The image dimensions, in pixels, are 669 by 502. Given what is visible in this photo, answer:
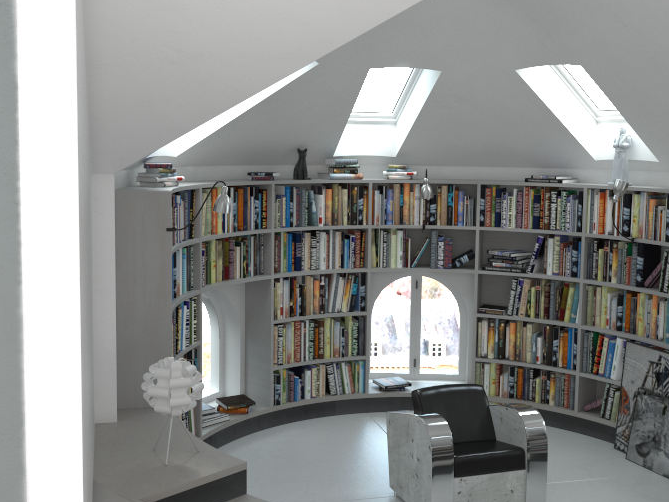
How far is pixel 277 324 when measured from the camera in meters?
7.39

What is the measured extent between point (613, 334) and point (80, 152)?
5.33 metres

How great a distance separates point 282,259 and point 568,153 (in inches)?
99.9

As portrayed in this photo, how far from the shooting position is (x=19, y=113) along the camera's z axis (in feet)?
8.15

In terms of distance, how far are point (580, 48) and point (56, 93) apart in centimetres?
426

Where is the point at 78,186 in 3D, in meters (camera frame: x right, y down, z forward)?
(-0.74, -0.19, 2.55)

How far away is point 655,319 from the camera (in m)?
6.81

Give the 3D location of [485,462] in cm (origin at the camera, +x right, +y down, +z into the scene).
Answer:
(94, 132, 558)

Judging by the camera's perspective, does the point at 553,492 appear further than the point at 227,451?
No

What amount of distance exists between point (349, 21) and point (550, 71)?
3.55 metres

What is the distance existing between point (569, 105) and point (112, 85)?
164 inches

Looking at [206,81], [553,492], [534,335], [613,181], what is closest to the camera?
[206,81]

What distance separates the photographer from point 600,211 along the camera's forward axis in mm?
7121

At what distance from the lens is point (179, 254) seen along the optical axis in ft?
20.3

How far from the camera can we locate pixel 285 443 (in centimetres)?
702

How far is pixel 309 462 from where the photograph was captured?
260 inches

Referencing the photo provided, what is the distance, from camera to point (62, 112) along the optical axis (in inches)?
98.9

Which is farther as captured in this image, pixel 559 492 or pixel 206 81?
pixel 559 492

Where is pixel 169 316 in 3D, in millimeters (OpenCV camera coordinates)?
(-1034, 410, 5545)

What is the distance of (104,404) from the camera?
5.25 m

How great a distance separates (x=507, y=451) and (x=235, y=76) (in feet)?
9.95

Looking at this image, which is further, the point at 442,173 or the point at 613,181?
the point at 442,173

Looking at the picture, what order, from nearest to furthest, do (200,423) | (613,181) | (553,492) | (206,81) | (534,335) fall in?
(206,81) < (553,492) < (200,423) < (613,181) < (534,335)
